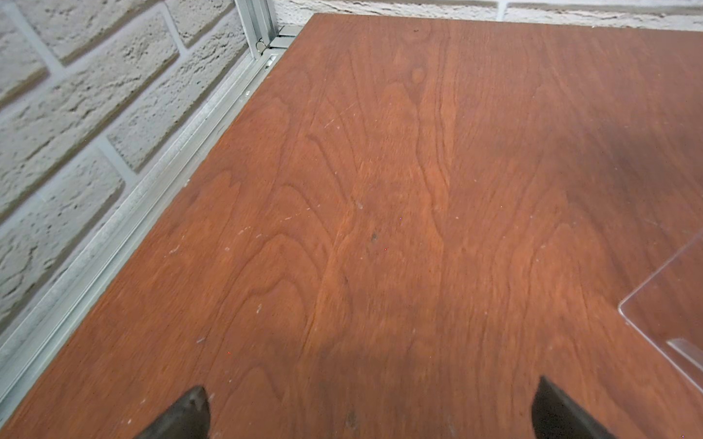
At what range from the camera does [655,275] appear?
0.168 m

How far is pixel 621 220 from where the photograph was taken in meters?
0.191

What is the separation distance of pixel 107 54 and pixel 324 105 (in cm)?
17.2

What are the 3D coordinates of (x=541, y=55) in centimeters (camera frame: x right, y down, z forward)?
(19.1, -15.3, 31.1)

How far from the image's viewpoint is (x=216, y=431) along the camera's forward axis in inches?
5.96

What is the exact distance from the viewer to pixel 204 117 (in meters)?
0.379

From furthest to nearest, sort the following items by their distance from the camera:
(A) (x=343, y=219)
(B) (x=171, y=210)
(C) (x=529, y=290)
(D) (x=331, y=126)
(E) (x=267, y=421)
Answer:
1. (D) (x=331, y=126)
2. (B) (x=171, y=210)
3. (A) (x=343, y=219)
4. (C) (x=529, y=290)
5. (E) (x=267, y=421)

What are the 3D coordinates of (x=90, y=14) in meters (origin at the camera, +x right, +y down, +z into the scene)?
(-0.191, -0.142, 0.252)

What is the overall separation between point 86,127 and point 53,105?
0.025 m

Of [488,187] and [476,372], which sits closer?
[476,372]

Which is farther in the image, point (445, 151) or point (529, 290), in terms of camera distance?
point (445, 151)

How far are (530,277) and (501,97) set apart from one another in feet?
0.551

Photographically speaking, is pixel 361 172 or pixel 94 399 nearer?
pixel 94 399

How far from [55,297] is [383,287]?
0.249 meters

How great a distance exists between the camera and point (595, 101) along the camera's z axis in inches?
10.27

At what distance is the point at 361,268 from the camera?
192 mm

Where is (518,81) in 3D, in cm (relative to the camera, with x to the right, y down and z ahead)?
(15.3, -11.8, 28.8)

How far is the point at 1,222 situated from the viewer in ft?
0.727

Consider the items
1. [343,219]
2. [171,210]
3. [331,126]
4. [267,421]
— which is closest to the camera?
[267,421]

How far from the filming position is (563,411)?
0.246 ft

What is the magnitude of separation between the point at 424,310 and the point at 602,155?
17.6 cm

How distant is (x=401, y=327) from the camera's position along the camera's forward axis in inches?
6.64

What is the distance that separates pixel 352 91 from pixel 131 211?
0.223 meters
